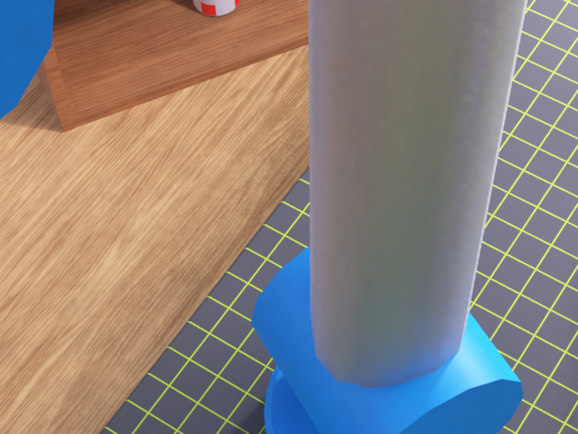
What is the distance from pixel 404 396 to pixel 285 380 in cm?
14.4

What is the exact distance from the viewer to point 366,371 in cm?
67.8

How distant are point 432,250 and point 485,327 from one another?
0.297 meters

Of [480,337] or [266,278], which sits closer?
[480,337]

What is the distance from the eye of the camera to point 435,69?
48.0cm

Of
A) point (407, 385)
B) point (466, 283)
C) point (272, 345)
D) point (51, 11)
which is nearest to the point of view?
point (51, 11)

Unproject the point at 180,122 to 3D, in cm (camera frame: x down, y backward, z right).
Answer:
(-12.6, -181.7, -14.4)

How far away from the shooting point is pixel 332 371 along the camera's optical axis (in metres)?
0.703

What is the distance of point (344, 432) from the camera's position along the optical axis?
70.1 cm

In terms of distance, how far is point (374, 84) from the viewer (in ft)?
1.621

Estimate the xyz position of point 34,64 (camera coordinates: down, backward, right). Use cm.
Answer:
(-4.4, -39.2, -7.3)

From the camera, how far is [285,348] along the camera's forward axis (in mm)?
734

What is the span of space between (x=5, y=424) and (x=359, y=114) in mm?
1163

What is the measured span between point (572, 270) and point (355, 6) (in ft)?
1.531

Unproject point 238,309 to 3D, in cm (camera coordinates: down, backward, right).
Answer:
(6.0, -88.1, -3.2)

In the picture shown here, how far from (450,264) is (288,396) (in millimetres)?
235

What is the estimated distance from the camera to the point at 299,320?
0.724 m

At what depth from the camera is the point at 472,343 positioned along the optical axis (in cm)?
70.7

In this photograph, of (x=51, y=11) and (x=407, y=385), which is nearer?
(x=51, y=11)

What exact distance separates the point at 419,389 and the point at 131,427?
229 mm

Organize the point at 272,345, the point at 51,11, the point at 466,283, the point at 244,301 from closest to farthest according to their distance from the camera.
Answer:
the point at 51,11 < the point at 466,283 < the point at 272,345 < the point at 244,301

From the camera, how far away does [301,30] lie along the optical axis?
6.158 ft
